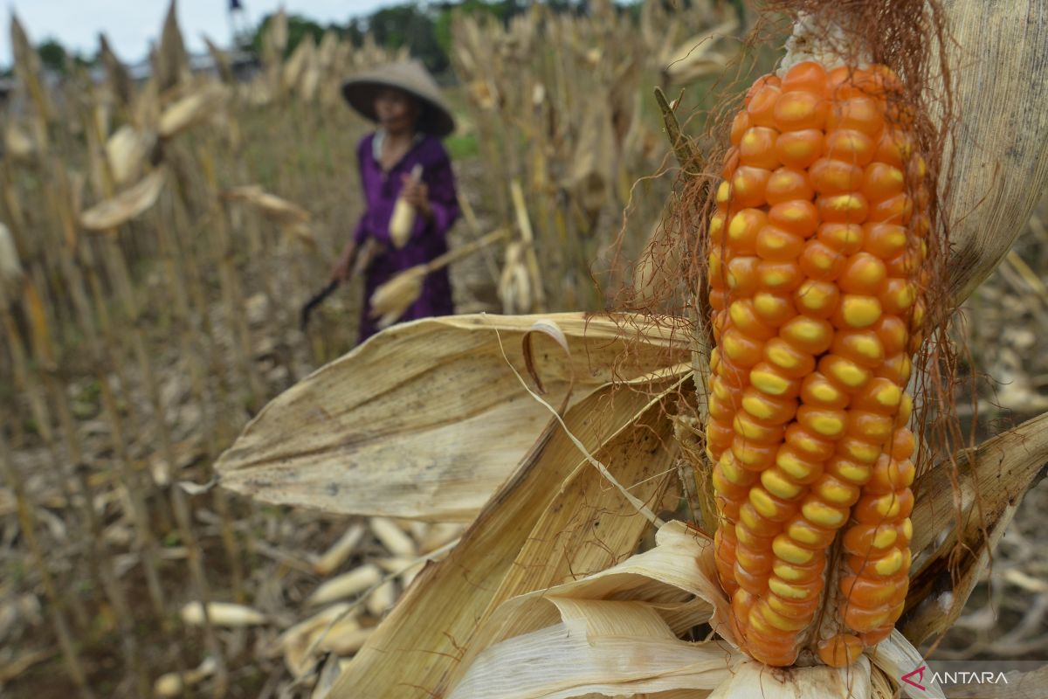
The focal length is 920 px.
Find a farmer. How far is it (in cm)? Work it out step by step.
Location: (392, 180)
Edges: (400, 63), (403, 319)
Size in pixels = √((403 − 400)² + (319 − 63)²) = 256 px
Physical size ≈ 98.9 cm
Depth = focal length × physical size ÷ size in pixels = 920 × 98.9 ÷ 256 = 355.4 cm
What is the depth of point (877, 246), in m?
1.20
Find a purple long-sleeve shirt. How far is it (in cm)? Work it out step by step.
Location: (423, 230)
Edges: (405, 320), (416, 140)
Size in pixels = √((416 − 405)² + (320 − 140)²) = 180 px
Physical size ≈ 70.0 cm
Depth = focal length × physical size ÷ size in pixels = 920 × 70.0 ÷ 180 = 357.8 cm
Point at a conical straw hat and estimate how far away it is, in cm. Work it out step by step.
Location: (408, 84)
Edges: (349, 79), (450, 109)
Size in pixels = √((450 − 349)² + (109 − 79)²) = 105 px
Physical size ≈ 40.5 cm
Depth = focal length × physical size ÷ size in pixels = 920 × 40.5 ÷ 105 = 354.9 cm
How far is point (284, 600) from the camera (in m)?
3.10
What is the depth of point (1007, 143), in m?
1.35
